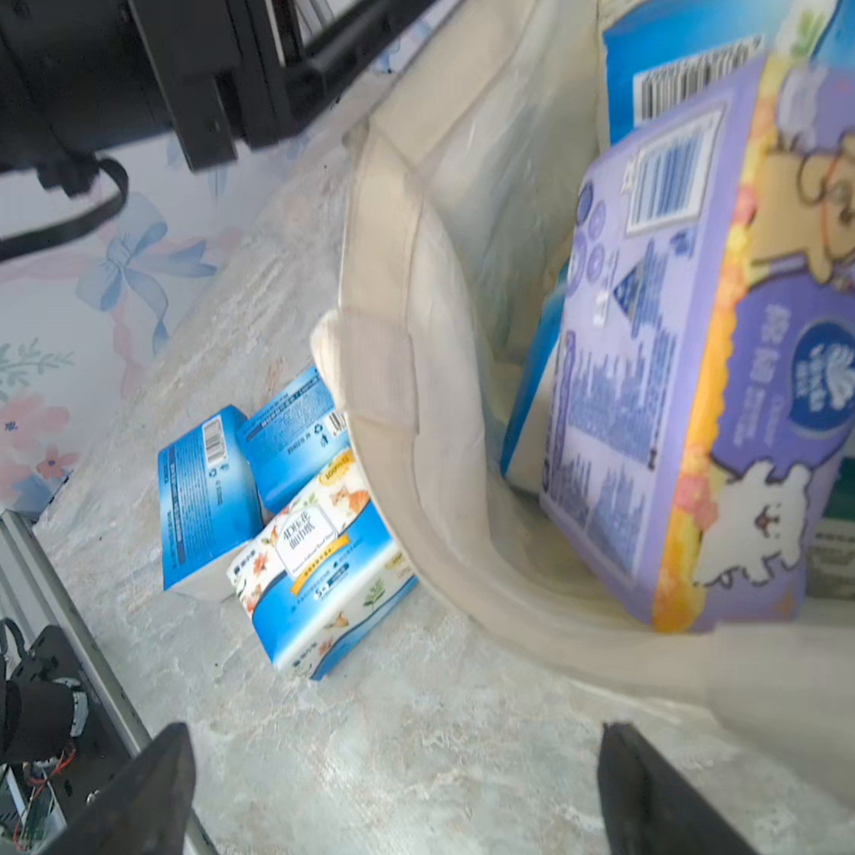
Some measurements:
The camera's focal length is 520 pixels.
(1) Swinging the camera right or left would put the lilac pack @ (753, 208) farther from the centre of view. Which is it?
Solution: left
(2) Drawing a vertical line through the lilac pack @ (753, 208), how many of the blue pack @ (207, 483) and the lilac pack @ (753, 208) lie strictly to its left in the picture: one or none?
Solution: one
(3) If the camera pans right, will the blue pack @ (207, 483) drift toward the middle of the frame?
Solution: no
